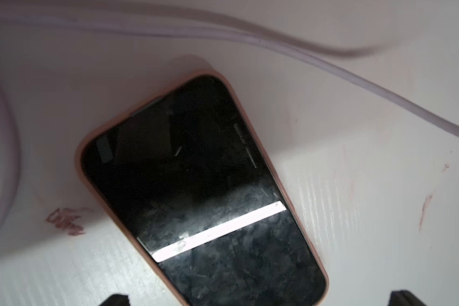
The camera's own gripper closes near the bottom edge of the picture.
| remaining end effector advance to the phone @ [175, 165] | 4.7cm |
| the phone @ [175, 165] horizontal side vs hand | left |
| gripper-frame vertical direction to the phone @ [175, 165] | up |
